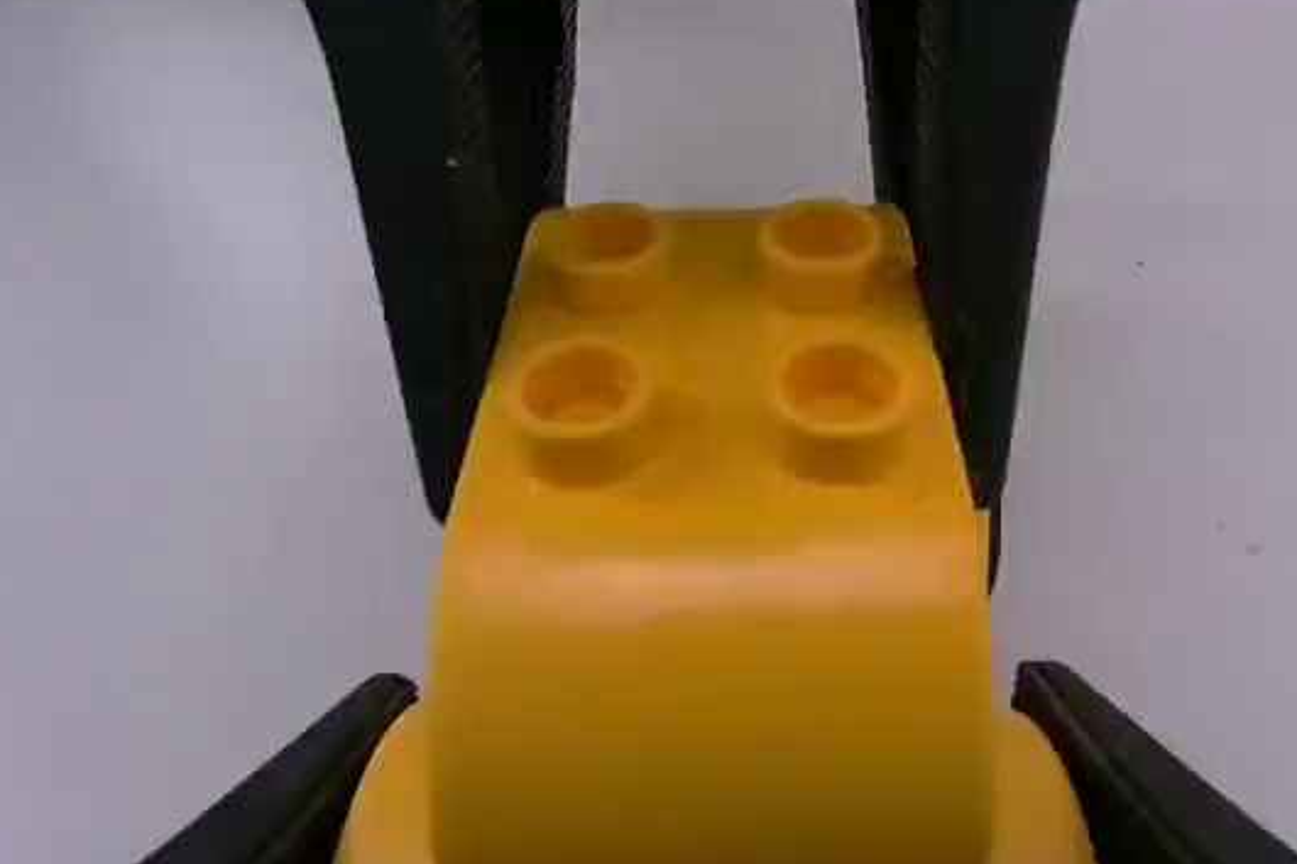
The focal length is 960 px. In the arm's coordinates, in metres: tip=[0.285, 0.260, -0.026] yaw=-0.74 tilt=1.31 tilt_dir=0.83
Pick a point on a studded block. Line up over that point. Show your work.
Studded block: pixel (710, 566)
Spot straight below the gripper: (727, 723)
Gap right in the image: about -0.002 m
Gap up in the image: about -0.013 m (measured parallel to the ground, though from here the point appears above the landing spot)
Image right, in the arm's axes = (cos(yaw), sin(yaw)) = (cos(-0.74), sin(-0.74)) = (0.738, -0.674)
Image up, in the arm's axes = (-sin(yaw), cos(yaw)) = (0.674, 0.738)
Move = gap right * image right + gap up * image up = -0.002 * (0.738, -0.674) + (-0.013) * (0.674, 0.738) = (-0.010, -0.008) m
New position = tip + move = (0.285, 0.260) + (-0.010, -0.008) = (0.275, 0.252) m
Length of the move = sqrt((-0.010)^2 + (-0.008)^2) = 0.013 m
Lined up to begin with (within 0.02 m)? 0.013 < 0.02, so yes
